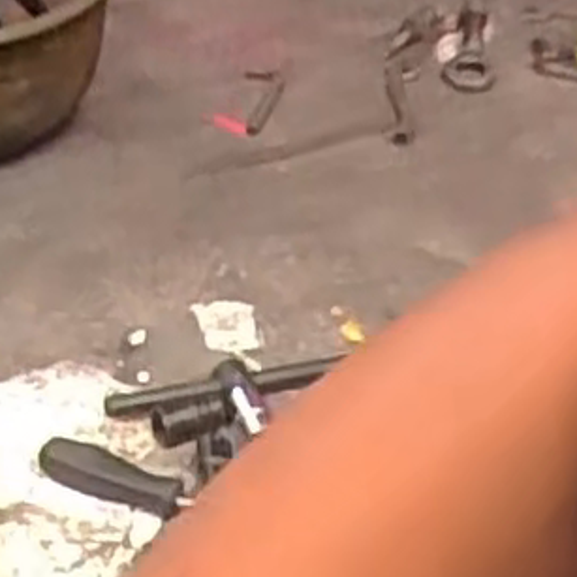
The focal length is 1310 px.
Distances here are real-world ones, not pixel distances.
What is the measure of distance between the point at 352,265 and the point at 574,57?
1.325 ft

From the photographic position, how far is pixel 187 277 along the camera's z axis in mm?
901

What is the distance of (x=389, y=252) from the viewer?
3.055 ft

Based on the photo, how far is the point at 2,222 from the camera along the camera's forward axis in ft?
2.995

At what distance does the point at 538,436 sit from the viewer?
0.858ft

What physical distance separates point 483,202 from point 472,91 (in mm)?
185

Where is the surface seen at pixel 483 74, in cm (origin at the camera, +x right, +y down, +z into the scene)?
(16.2, -17.8, 116.2)

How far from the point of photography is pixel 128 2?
1.176m

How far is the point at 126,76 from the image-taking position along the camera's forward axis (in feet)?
3.563

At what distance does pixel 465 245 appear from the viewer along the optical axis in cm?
94.8

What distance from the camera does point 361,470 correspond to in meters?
0.275

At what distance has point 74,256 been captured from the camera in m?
0.913

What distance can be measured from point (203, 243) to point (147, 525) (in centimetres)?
27.6

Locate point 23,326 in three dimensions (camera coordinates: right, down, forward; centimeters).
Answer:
(-17.0, 2.3, 83.5)

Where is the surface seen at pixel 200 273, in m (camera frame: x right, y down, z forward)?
(-0.061, -0.010, 0.907)

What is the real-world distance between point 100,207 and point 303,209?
5.83 inches

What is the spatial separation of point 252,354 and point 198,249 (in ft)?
0.398
